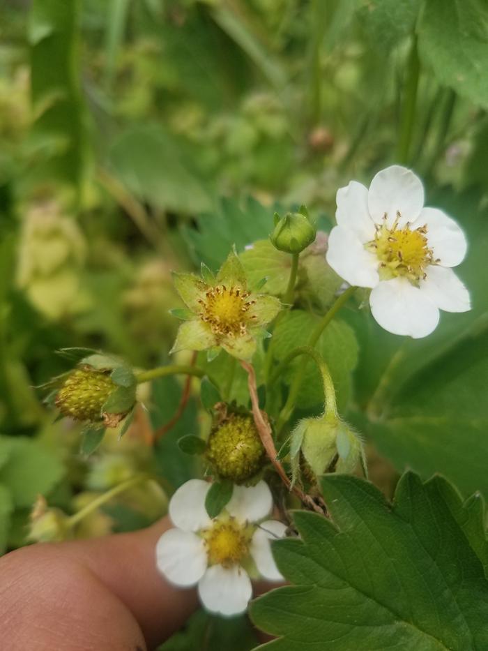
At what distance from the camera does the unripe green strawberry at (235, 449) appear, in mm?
133 mm.
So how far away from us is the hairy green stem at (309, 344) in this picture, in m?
0.13 m.
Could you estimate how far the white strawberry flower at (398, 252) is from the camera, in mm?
135 mm.
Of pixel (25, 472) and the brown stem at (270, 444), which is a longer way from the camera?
Pixel (25, 472).
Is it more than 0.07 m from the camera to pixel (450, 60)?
Yes.
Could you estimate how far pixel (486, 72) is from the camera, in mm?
155 mm.
